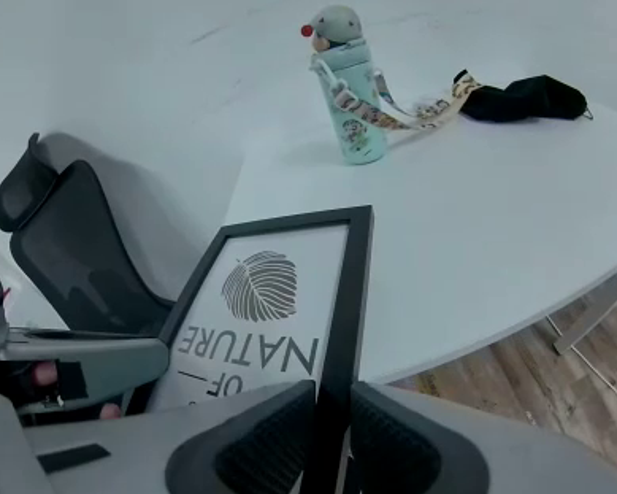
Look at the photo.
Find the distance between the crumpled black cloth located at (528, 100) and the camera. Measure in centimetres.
~28.4 cm.
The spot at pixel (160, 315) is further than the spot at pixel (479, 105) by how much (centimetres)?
~24.5 cm.
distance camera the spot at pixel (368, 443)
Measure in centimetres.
~7.9 cm.
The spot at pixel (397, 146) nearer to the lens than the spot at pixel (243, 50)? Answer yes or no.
Yes.
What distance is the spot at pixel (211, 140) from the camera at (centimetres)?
~58.2 cm.
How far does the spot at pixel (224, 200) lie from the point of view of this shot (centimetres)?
~69.5 cm.
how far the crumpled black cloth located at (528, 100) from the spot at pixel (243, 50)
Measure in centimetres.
~58.2 cm.
